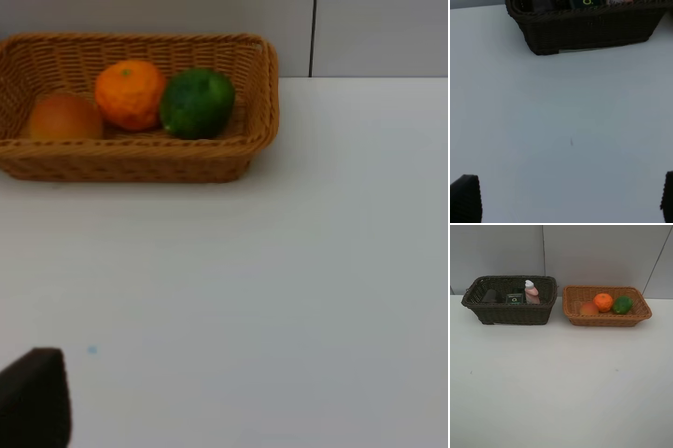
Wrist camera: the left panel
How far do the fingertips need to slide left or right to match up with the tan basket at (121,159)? Left: 4.6 inches.
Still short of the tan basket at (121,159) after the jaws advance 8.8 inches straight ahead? Yes.
